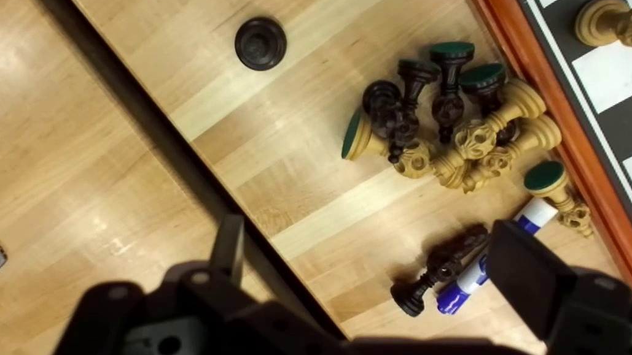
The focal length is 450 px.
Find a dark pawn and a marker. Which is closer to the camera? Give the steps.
Dark pawn: pixel (260, 44), depth ~ 31.2 cm
Marker: pixel (469, 279), depth ~ 35.4 cm
Depths: 31.2 < 35.4
Closer to the camera: dark pawn
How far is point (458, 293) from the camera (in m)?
0.36
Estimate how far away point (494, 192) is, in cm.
34.0
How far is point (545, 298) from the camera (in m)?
0.13
